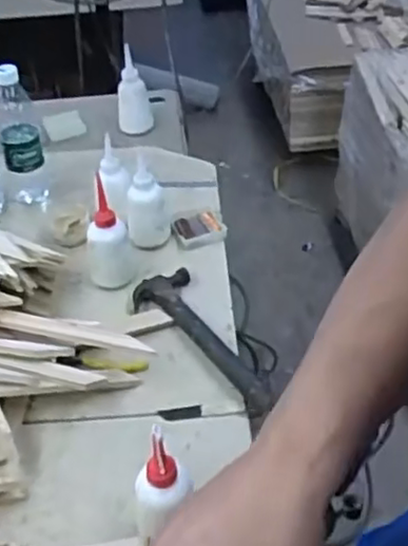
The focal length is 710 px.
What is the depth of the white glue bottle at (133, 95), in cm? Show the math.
Opposite edges: (125, 44), (143, 135)
Actual size: about 17.4 cm
Size in the image = sqrt((143 - 125)^2 + (135 - 44)^2) = 93 px
Depth = focal length * actual size / size in the image = 710 * 17.4 / 93 = 132.8 cm
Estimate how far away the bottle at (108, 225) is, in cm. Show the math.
Opposite edges: (100, 172), (108, 290)
Actual size: about 16.1 cm
Size in the image = sqrt((108 - 100)^2 + (290 - 172)^2) = 118 px
Depth = focal length * actual size / size in the image = 710 * 16.1 / 118 = 96.9 cm
